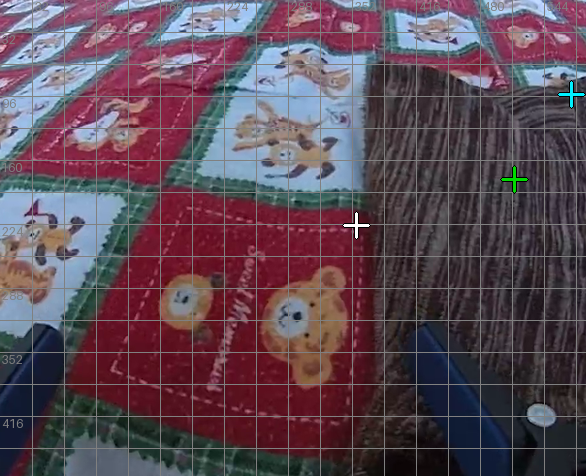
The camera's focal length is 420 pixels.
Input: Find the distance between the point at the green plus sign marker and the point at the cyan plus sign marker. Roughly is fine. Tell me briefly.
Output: About 98 millimeters, straight-line.
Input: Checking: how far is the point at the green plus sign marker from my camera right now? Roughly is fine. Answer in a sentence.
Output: The point at the green plus sign marker sits about 144 millimeters away.
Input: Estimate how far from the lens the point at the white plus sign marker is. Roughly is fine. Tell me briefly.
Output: Somewhere near 156 millimeters.
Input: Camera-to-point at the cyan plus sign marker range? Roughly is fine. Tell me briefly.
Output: The depth is 185 millimeters.
